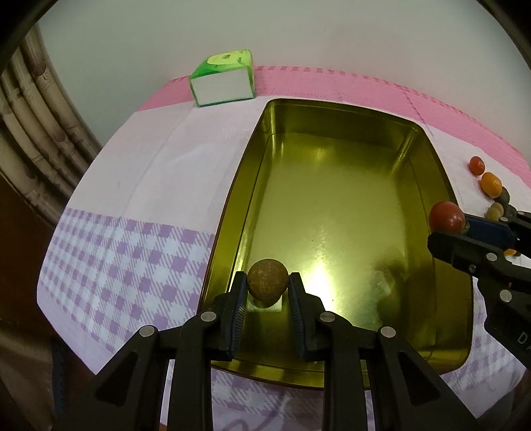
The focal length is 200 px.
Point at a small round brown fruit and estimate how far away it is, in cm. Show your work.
Position in the image: (268, 277)
Edges: (253, 296), (281, 263)
Size in the image = sqrt((281 - 253)^2 + (296 - 263)^2) = 43 px
Actual size: about 2.5 cm
Distance = focal length * actual size / size in the image = 200 * 2.5 / 43 = 11.6 cm
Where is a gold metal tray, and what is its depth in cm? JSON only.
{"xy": [336, 187], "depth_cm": 18.3}
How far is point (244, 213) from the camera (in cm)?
16.3
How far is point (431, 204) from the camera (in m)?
0.149
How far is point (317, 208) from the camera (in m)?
0.174
